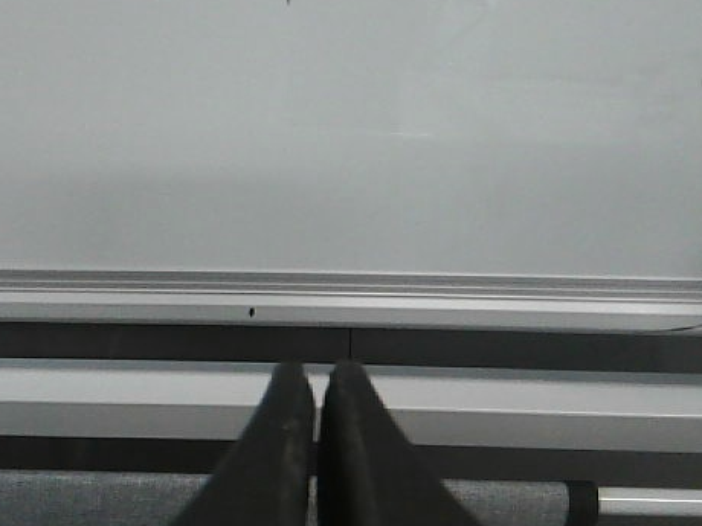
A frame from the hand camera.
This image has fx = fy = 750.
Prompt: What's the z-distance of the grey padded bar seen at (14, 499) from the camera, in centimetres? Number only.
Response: 26.2

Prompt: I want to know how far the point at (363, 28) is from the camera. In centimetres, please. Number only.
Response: 17.3

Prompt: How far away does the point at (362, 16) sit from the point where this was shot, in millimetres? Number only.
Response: 171

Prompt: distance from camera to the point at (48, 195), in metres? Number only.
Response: 0.206

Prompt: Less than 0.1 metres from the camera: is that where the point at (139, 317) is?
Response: No

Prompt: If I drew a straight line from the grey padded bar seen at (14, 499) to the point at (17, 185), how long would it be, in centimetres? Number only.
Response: 12.0

